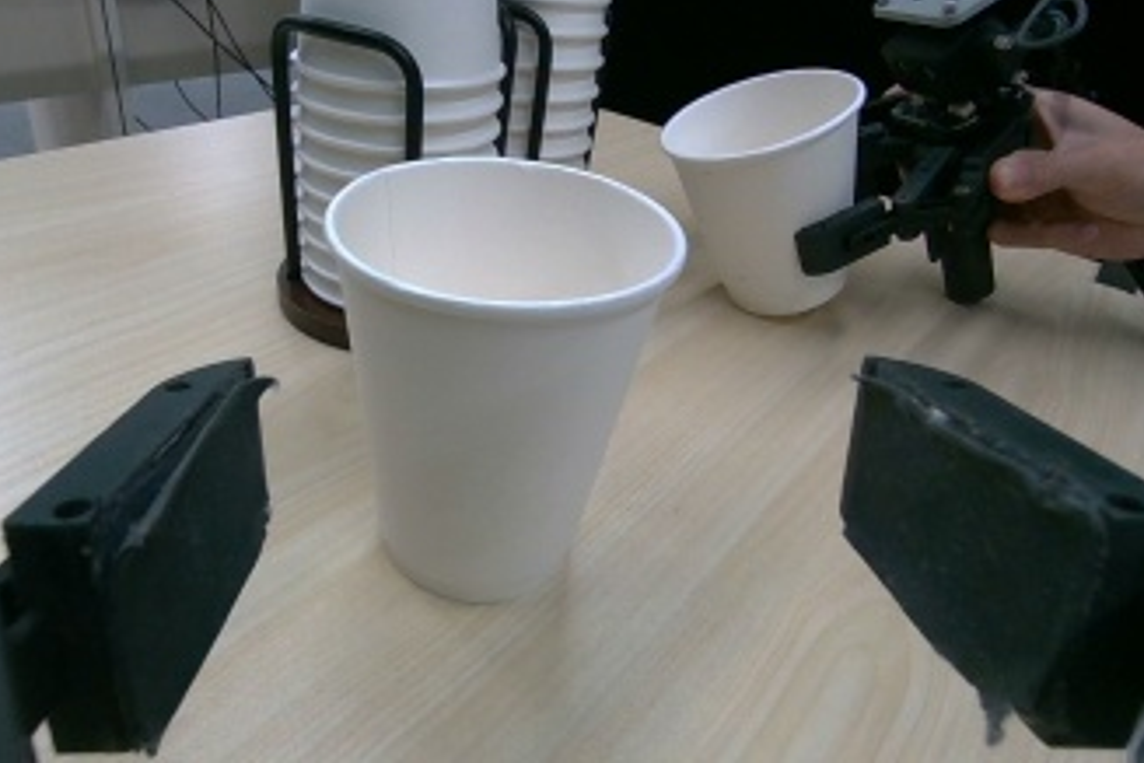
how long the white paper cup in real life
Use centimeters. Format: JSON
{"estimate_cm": 12.0}
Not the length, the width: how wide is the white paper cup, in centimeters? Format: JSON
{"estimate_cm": 7.1}
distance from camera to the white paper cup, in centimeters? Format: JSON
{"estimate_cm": 16.2}
